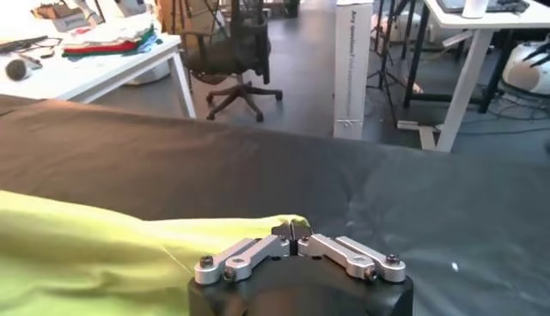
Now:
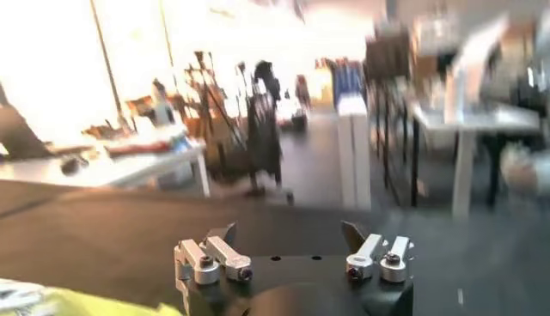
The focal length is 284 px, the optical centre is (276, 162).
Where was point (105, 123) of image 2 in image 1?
[58, 1]
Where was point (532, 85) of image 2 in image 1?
out of view
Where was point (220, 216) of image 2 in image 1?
[194, 146]
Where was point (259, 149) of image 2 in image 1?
[244, 41]
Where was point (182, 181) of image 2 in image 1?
[160, 75]
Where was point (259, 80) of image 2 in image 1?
out of view
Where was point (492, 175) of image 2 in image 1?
[496, 73]
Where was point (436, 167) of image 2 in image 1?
[437, 60]
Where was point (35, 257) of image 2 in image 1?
out of view
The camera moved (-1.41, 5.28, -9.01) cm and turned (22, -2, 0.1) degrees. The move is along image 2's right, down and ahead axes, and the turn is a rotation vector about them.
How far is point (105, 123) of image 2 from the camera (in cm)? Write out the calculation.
Match in image 1: (58, 1)
Lens distortion: small
Without the rotation = (58, 1) rotated by (-22, 2, -0.1) degrees = (98, 127)
Shift in x = 98 - 105 = -7 px, too small to triangulate
Depth ≈ 376.4 cm
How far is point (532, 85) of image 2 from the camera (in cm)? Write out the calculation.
Match in image 1: out of view, so can't triangulate
Depth ≈ 195.8 cm
